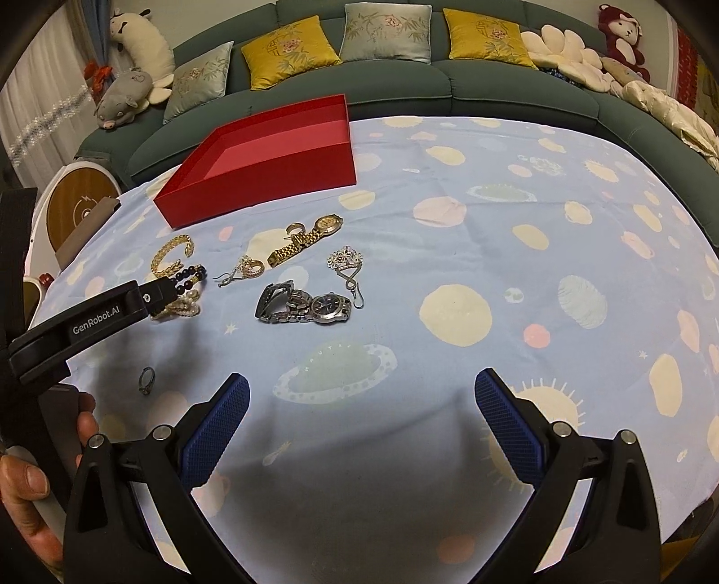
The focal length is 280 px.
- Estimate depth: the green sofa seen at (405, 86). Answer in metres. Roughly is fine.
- 0.72 metres.
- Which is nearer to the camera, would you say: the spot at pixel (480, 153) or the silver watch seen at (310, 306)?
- The silver watch seen at (310, 306).
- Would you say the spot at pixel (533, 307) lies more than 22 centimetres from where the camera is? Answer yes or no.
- No.
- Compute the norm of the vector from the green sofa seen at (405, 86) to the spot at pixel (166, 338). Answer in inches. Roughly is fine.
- 37 inches.
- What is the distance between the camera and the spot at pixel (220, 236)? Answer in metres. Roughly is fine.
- 0.26 metres.
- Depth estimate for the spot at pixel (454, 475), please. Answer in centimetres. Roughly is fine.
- 11 centimetres.
